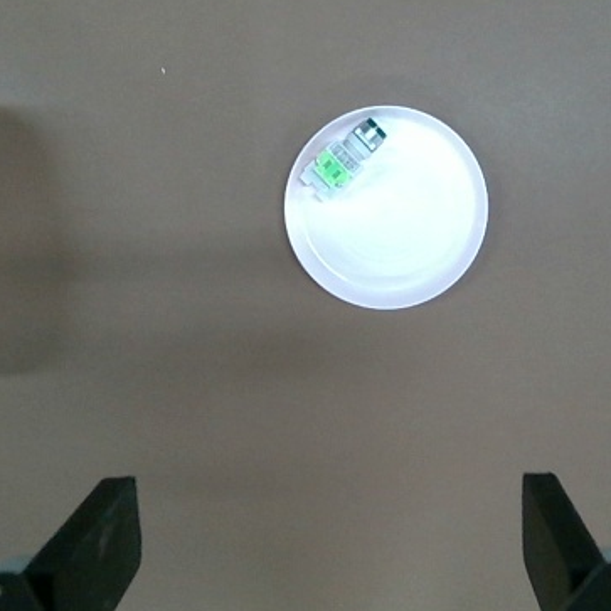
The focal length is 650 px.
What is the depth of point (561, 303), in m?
0.616
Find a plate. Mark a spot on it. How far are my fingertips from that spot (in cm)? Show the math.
Where the fingertips would meet: pixel (331, 487), depth ≈ 16.4 cm
Plate: pixel (398, 238), depth ≈ 60.6 cm
Forward = object depth − fingertip depth = 60.6 − 16.4 = 44.2 cm
Right of the fingertips ≈ 3.3 cm
Down from the fingertips ≈ -7.1 cm
Total distance = √(forward² + right² + down²) = √(44.2² + 3.3² + (-7.1)²) = 44.9 cm
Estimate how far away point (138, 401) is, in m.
0.635
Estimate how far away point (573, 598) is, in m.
0.107
